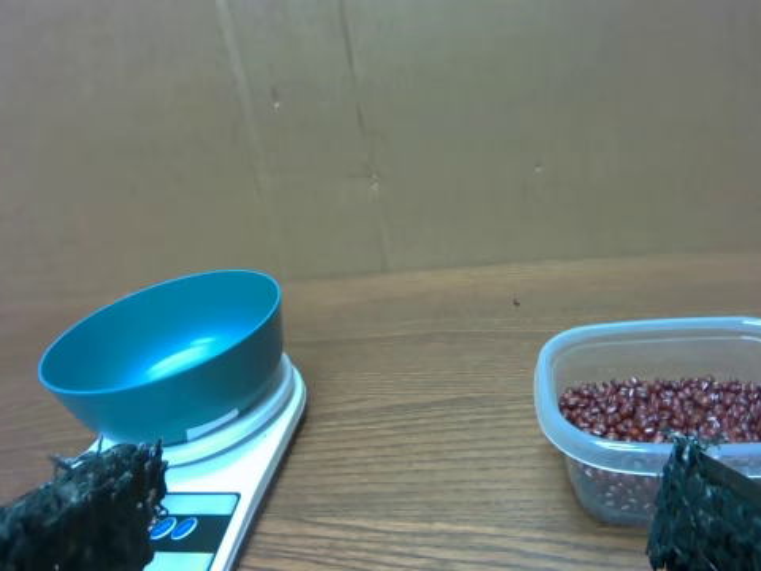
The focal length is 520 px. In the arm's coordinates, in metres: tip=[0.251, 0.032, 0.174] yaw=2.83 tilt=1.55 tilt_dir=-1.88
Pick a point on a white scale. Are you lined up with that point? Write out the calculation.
White scale: at (213, 508)
Going straight down, the gripper lands: below the image
Error right in the image ~ -0.150 m
Error up in the image ~ 0.152 m
Image right, in the arm's axes = (cos(yaw), sin(yaw)) = (cos(2.83), sin(2.83)) = (-0.952, 0.307)
Image up, in the arm's axes = (-sin(yaw), cos(yaw)) = (-0.307, -0.952)
Move = error right * image right + error up * image up = -0.150 * (-0.952, 0.307) + 0.152 * (-0.307, -0.952) = (0.096, -0.191) m
Goal = tip + move = (0.251, 0.032) + (0.096, -0.191) = (0.347, -0.159) m
Distance to move = sqrt(0.096**2 + (-0.191)**2) = 0.214 m
Lined up (within 0.02 m)? 0.214 >= 0.02, so no
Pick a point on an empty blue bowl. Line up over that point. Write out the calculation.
Empty blue bowl: at (165, 354)
Going straight down, the gripper lands: below the image
Error right in the image ~ -0.237 m
Error up in the image ~ 0.297 m
Image right, in the arm's axes = (cos(yaw), sin(yaw)) = (cos(2.83), sin(2.83)) = (-0.952, 0.307)
Image up, in the arm's axes = (-sin(yaw), cos(yaw)) = (-0.307, -0.952)
Move = error right * image right + error up * image up = -0.237 * (-0.952, 0.307) + 0.297 * (-0.307, -0.952) = (0.134, -0.356) m
Goal = tip + move = (0.251, 0.032) + (0.134, -0.356) = (0.385, -0.324) m
Distance to move = sqrt(0.134**2 + (-0.356)**2) = 0.380 m
Already lined up (within 0.02 m)? 0.380 >= 0.02, so no
